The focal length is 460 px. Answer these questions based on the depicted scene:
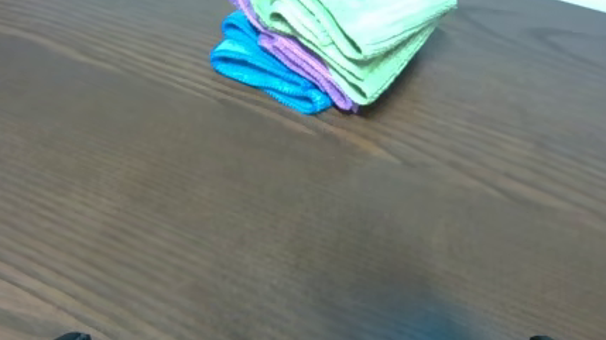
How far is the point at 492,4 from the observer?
19.50 inches

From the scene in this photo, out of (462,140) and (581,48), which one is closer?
(462,140)

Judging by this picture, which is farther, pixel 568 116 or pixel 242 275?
pixel 568 116

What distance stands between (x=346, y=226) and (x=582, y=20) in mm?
403

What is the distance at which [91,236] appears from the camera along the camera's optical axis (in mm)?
247

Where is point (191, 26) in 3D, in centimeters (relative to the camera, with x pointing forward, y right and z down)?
(40.3, -9.6, -12.4)

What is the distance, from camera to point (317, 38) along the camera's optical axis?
298mm

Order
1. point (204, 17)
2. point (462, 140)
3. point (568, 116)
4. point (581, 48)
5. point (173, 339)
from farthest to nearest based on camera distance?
point (581, 48), point (204, 17), point (568, 116), point (462, 140), point (173, 339)

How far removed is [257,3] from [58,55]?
0.547ft

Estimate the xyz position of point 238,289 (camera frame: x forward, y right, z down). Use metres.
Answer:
(0.234, -0.034, 0.062)

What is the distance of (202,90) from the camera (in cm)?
34.3

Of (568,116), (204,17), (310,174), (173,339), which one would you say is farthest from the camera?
(204,17)

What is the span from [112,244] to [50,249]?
0.03m

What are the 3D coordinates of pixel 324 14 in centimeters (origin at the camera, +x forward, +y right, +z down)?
(29.4, 1.3, -9.7)

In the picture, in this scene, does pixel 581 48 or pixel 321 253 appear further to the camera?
pixel 581 48

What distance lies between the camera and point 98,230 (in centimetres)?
25.0

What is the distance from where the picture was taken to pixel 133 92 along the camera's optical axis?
334 mm

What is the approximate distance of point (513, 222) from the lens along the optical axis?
28.7 centimetres

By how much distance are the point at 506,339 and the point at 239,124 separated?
211 millimetres

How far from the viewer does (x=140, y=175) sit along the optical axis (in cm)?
28.0

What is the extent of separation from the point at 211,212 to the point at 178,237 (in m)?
0.03

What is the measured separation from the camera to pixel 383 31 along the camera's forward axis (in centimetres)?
30.5

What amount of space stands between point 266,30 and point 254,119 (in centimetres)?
6.1
